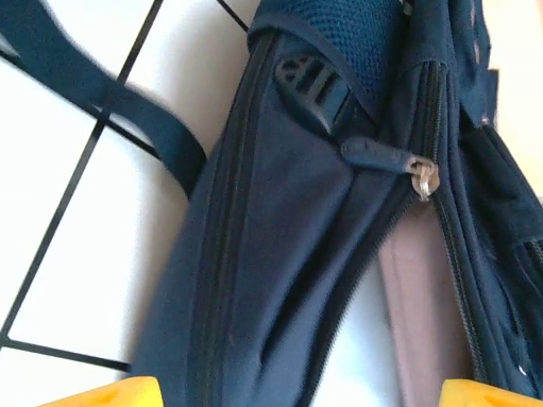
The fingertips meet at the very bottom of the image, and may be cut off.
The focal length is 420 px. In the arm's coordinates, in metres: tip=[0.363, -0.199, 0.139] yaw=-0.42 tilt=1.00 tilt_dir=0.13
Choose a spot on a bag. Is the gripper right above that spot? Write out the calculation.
Bag: at (256, 294)
Going straight down, the gripper lands at: (53, 326)
Gap right in the picture ≈ 0.040 m
Gap up in the picture ≈ 0.015 m
Picture right, in the arm's axes = (cos(yaw), sin(yaw)) = (cos(-0.42), sin(-0.42)) = (0.913, -0.408)
Picture up, in the arm's axes = (-sin(yaw), cos(yaw)) = (0.408, 0.913)
Move = gap right · picture right + gap up · picture up = 0.040 · (0.913, -0.408) + 0.015 · (0.408, 0.913) = (0.043, -0.003) m
Target = tip + move = (0.363, -0.199) + (0.043, -0.003) = (0.406, -0.202) m
Length of the move = √(0.043² + (-0.003)²) = 0.043 m
Lined up (within 0.02 m)? 0.043 ≥ 0.02, so no
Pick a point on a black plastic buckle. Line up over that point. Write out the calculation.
Black plastic buckle: at (317, 96)
Going straight down, the gripper lands at: (53, 326)
Gap right in the picture ≈ 0.075 m
Gap up in the picture ≈ 0.098 m
Picture right, in the arm's axes = (cos(yaw), sin(yaw)) = (cos(-0.42), sin(-0.42)) = (0.913, -0.408)
Picture up, in the arm's axes = (-sin(yaw), cos(yaw)) = (0.408, 0.913)
Move = gap right · picture right + gap up · picture up = 0.075 · (0.913, -0.408) + 0.098 · (0.408, 0.913) = (0.108, 0.059) m
Target = tip + move = (0.363, -0.199) + (0.108, 0.059) = (0.471, -0.140) m
Length of the move = √(0.108² + 0.059²) = 0.123 m
Lined up to begin with (within 0.02 m)? 0.123 ≥ 0.02, so no
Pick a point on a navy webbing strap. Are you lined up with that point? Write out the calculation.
Navy webbing strap: at (15, 11)
Going straight down, the gripper lands at: (53, 326)
Gap right in the picture ≈ -0.015 m
Gap up in the picture ≈ 0.122 m
Picture right, in the arm's axes = (cos(yaw), sin(yaw)) = (cos(-0.42), sin(-0.42)) = (0.913, -0.408)
Picture up, in the arm's axes = (-sin(yaw), cos(yaw)) = (0.408, 0.913)
Move = gap right · picture right + gap up · picture up = -0.015 · (0.913, -0.408) + 0.122 · (0.408, 0.913) = (0.036, 0.118) m
Target = tip + move = (0.363, -0.199) + (0.036, 0.118) = (0.399, -0.081) m
Length of the move = √(0.036² + 0.118²) = 0.123 m
Lined up (within 0.02 m)? 0.123 ≥ 0.02, so no
